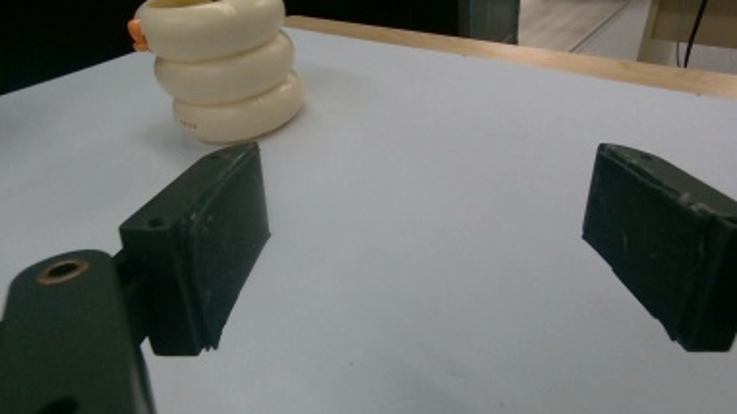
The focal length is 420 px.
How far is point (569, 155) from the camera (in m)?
0.263
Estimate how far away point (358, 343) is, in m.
0.173
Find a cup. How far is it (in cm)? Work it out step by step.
Pixel: (221, 45)
Endpoints: (157, 77), (293, 45)
Size in pixels = sqrt((293 - 157)**2 + (77 - 45)**2) = 140 px
Physical size ~ 9.6 cm
Depth = focal length * physical size / size in pixels = 420 * 9.6 / 140 = 28.8 cm
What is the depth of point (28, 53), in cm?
73.7
